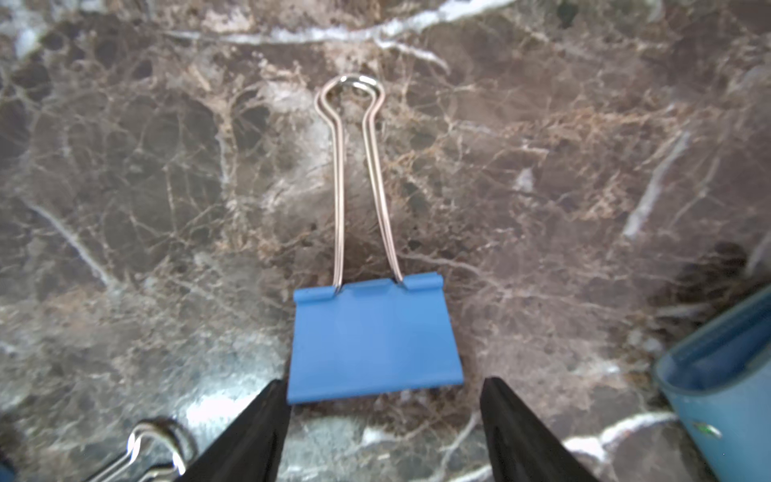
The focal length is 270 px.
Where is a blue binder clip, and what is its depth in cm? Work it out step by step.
Location: (373, 342)
Opposite edges: (337, 77), (375, 393)
Size in the image = √((375 - 337)² + (393 - 77)²) = 318 px
Actual size ≈ 9.5 cm
Distance from the camera = focal length × actual size / size in the image = 270 × 9.5 / 318 = 8.1 cm
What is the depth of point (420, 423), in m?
0.103
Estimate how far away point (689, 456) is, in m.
0.111
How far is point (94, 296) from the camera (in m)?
0.093
